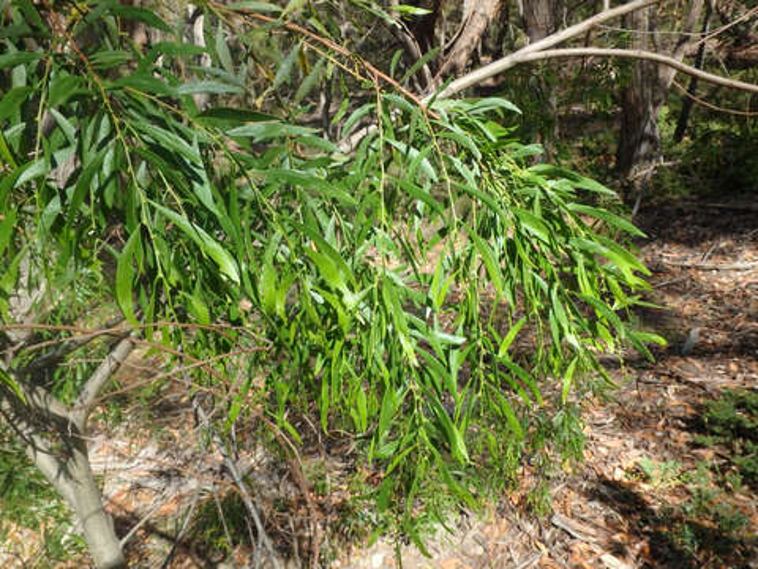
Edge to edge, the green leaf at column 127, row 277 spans 0.021 metres.
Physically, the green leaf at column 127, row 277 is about 0.110 metres in length.
